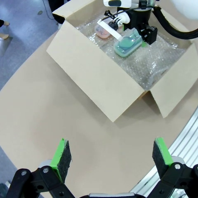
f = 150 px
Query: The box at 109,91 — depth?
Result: 41.4 cm or so.
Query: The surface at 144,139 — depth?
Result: 44.6 cm or so.
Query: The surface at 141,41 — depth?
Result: 48.9 cm or so.
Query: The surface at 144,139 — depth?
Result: 44.6 cm or so.
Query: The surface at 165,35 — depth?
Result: 48.2 cm or so.
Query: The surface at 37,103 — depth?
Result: 49.0 cm or so.
